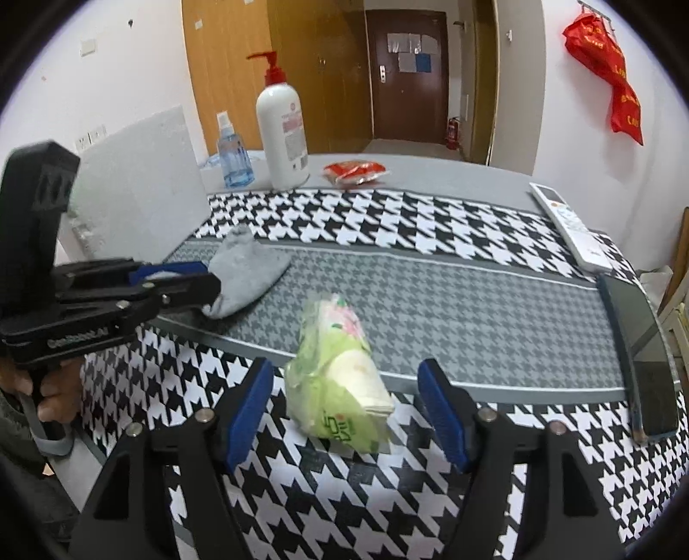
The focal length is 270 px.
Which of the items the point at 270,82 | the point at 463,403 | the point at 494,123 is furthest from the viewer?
the point at 494,123

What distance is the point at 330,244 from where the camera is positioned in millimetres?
234

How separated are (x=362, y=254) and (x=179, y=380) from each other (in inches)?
6.75

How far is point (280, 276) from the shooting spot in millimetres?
203

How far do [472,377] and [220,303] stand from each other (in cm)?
16.6

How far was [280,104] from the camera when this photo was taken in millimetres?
250

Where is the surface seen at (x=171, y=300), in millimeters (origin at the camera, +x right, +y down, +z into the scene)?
(-98, 4, 126)

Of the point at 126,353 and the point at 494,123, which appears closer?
the point at 126,353

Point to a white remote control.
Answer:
[571, 226]

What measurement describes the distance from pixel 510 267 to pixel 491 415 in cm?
16.8

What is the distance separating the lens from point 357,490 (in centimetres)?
9.8

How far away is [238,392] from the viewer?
8.3 cm

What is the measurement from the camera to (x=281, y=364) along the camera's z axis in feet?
0.497

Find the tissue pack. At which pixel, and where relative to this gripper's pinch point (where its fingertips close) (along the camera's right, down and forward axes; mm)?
[338,383], offset (-4, 0, -28)

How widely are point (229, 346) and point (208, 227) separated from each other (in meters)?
0.194

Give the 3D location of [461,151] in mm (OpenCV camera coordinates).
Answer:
(1433, -1741, 2679)

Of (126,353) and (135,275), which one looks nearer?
(135,275)

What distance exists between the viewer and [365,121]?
2.821m

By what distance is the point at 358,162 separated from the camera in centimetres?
32.2
